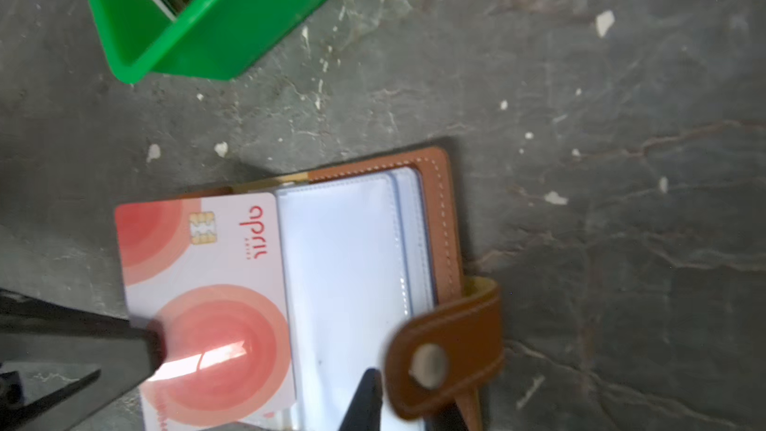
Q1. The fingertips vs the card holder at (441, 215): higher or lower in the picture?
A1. Lower

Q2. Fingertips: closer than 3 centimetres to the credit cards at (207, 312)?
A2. No

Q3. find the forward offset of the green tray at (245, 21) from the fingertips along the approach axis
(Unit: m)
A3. 0.064 metres

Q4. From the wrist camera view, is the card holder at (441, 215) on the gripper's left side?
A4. No

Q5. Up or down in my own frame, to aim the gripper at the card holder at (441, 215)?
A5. Up

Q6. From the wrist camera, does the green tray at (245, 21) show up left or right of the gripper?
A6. Left

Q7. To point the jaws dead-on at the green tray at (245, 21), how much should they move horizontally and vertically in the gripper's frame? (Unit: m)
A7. 0.053 metres left; 0.092 metres up

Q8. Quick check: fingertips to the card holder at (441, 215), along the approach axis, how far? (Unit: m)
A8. 0.028 metres

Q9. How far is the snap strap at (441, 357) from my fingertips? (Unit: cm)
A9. 2.9 centimetres

